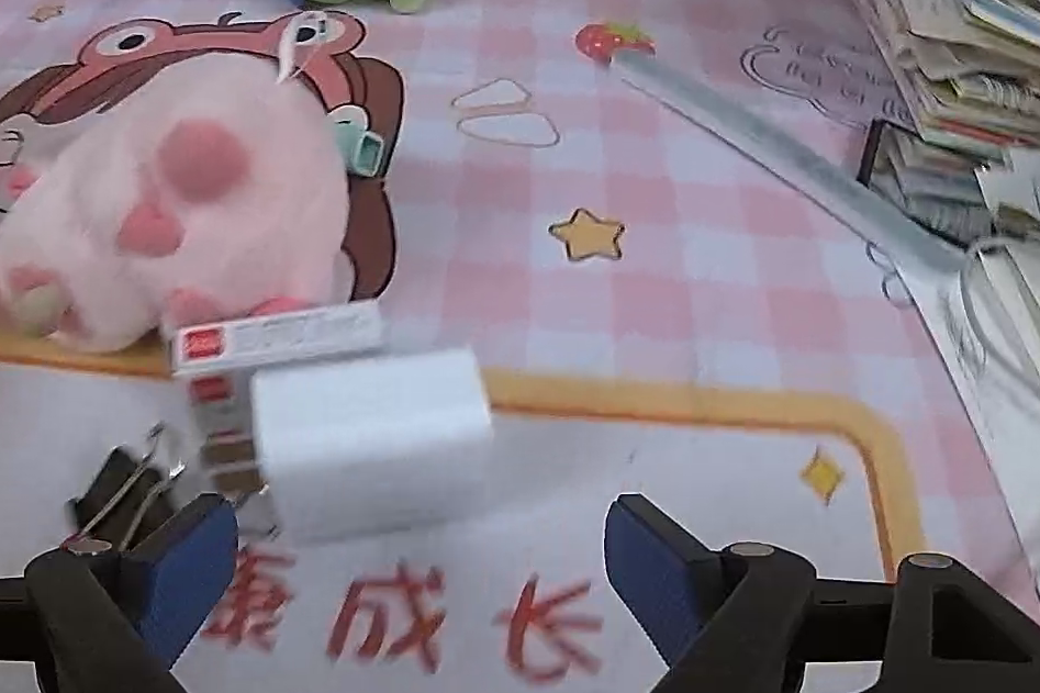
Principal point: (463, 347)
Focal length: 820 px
Q: so where's the pink plush pig relative to the camera? x, y, z please, in mm, axes x right, y up, z backward.
A: (-54, 29, -201)
